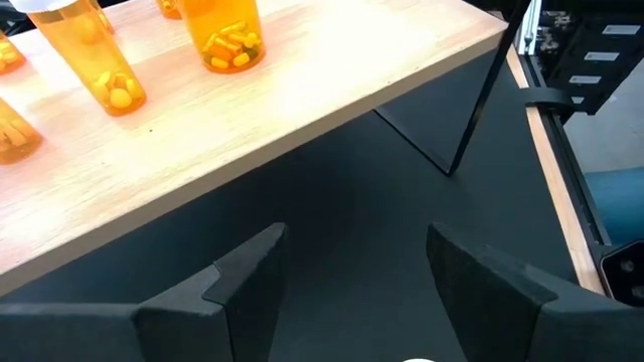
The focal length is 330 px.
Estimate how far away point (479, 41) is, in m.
0.196
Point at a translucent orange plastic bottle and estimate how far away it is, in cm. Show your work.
Pixel: (222, 20)
Edge pixels: (192, 39), (259, 26)
Size in pixels = √((259 − 192)² + (39 − 26)²) = 68 px
Physical size ≈ 3.8 cm
Distance = focal length × physical size / size in pixels = 330 × 3.8 / 68 = 18.4 cm
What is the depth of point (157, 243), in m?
0.292
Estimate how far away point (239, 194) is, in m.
0.318
